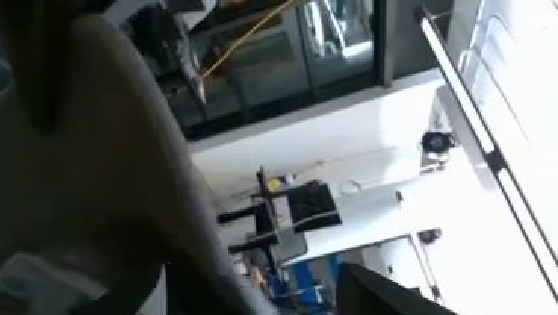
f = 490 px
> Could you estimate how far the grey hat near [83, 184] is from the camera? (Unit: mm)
193 millimeters
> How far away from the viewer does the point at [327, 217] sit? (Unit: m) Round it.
3.69 meters
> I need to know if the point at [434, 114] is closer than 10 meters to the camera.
yes
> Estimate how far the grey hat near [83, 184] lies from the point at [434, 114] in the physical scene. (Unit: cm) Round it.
574 centimeters
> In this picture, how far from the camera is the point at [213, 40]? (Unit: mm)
4603 millimeters
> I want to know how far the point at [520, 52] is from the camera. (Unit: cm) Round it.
412 centimeters
